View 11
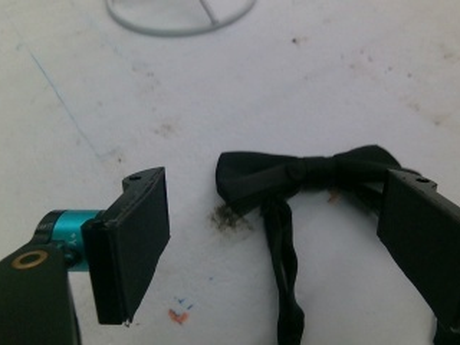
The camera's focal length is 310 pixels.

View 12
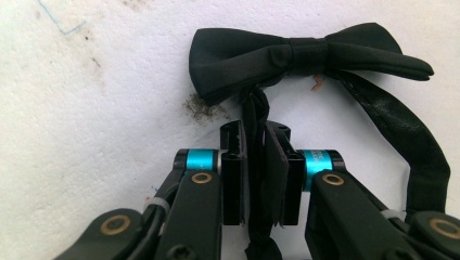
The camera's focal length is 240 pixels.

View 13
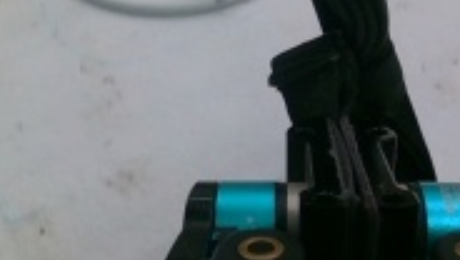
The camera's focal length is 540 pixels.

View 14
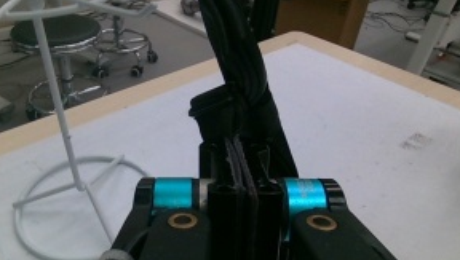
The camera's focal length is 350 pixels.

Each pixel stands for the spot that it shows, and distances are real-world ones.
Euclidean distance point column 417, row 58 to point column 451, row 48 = 65 cm
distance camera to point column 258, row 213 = 8 cm
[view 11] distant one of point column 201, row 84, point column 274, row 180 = point column 201, row 84
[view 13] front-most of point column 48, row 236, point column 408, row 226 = point column 408, row 226
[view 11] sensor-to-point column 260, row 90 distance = 21 cm
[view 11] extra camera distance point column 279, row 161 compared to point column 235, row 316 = 3 cm
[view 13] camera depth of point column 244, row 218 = 9 cm
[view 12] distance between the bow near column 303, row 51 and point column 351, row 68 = 2 cm
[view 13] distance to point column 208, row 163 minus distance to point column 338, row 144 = 11 cm
